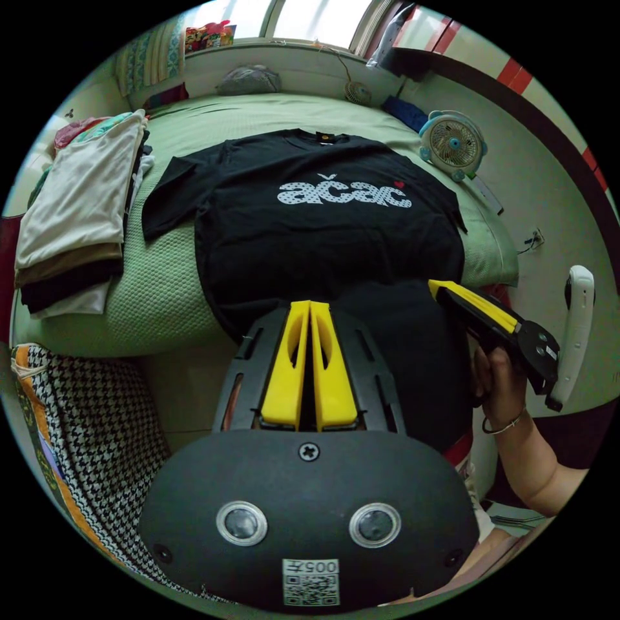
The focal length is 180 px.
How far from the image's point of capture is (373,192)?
0.29 meters

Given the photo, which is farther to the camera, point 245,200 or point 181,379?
point 181,379

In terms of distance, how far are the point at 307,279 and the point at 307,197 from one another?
0.14 m

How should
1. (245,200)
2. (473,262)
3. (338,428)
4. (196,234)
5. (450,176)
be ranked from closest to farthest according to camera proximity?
(338,428)
(196,234)
(245,200)
(473,262)
(450,176)

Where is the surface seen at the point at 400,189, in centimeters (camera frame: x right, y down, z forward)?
(18.7, -26.7, 30.9)

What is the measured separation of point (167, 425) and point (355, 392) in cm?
72.6

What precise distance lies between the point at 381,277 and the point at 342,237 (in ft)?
0.26

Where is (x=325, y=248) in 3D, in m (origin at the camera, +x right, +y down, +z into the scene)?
(0.015, -0.086, 0.229)

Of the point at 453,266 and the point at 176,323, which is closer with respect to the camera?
the point at 176,323

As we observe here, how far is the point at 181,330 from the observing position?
0.662 feet

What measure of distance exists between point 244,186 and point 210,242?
114mm

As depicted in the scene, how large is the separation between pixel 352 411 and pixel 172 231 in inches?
11.65

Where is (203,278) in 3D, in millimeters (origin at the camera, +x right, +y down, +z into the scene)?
(-134, -44, 194)

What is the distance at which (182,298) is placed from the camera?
0.19m

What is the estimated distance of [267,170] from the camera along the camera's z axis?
9.69 inches

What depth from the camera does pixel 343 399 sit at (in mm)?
69

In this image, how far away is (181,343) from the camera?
210mm

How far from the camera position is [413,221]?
0.28 meters

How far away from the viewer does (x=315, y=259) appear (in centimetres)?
22.5

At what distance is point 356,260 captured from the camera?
238 millimetres

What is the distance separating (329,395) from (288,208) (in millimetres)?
252

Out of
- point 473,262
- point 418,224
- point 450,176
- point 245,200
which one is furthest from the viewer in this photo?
point 450,176

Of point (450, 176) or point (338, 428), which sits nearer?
point (338, 428)
